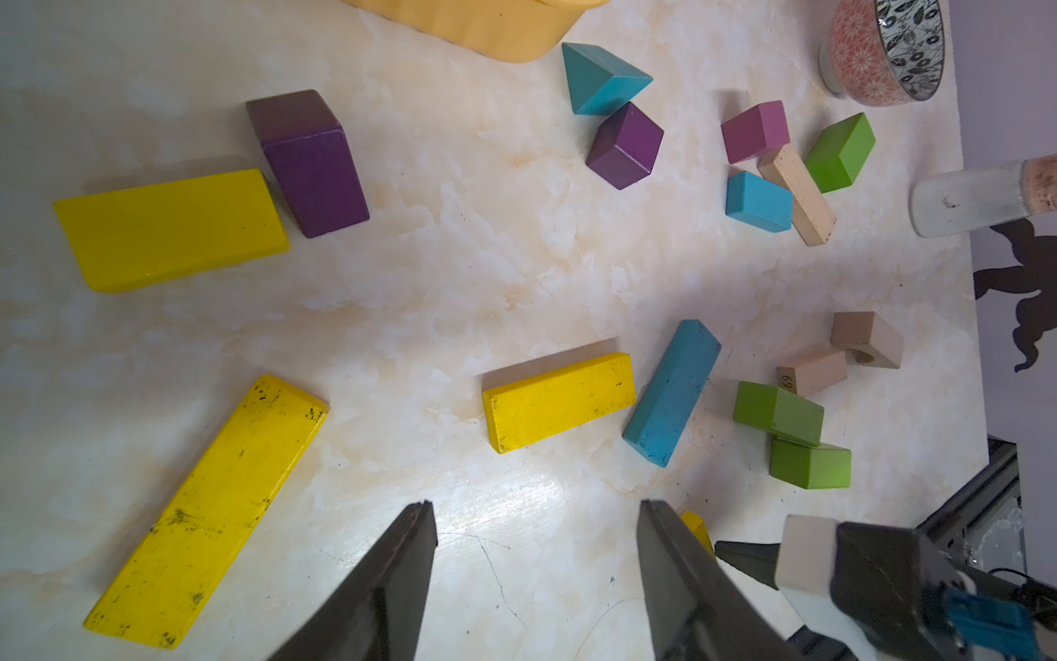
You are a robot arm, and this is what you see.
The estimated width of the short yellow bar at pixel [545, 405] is 0.031 m.
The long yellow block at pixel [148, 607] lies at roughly 0.130 m from the camera.
